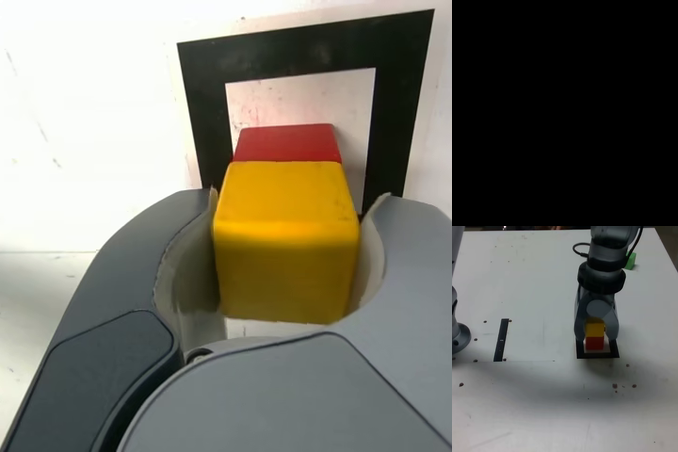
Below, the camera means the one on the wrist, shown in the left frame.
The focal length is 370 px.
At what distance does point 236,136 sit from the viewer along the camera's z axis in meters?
0.172

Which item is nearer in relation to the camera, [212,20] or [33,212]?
[212,20]

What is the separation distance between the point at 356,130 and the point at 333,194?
0.225ft

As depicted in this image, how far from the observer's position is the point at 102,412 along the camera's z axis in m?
0.058

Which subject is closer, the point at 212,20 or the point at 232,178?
the point at 232,178

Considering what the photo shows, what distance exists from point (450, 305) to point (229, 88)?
0.411ft

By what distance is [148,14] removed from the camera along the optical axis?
0.147m

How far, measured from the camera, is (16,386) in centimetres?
34.3

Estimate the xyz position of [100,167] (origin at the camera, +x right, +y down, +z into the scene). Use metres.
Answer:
(-0.066, -0.031, 0.190)

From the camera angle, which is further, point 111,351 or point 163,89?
point 163,89

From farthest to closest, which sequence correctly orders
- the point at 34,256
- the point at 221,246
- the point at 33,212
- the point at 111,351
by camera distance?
the point at 34,256 → the point at 33,212 → the point at 221,246 → the point at 111,351

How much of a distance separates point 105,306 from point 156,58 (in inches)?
4.71

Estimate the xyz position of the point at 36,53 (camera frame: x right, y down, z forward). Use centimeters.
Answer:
(-8.5, -7.7, 16.1)

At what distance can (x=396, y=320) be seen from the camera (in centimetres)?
6.5

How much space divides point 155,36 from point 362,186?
0.379 feet

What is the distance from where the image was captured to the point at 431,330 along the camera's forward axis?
0.063 metres

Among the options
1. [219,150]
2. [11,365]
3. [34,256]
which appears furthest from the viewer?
[11,365]

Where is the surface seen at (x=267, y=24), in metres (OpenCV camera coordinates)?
(0.016, -0.079, 0.144)

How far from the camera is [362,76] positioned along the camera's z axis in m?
0.151

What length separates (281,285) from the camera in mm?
109

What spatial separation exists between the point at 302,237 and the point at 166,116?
102 millimetres

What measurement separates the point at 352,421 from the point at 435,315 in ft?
0.087

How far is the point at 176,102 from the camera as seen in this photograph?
16.6 cm
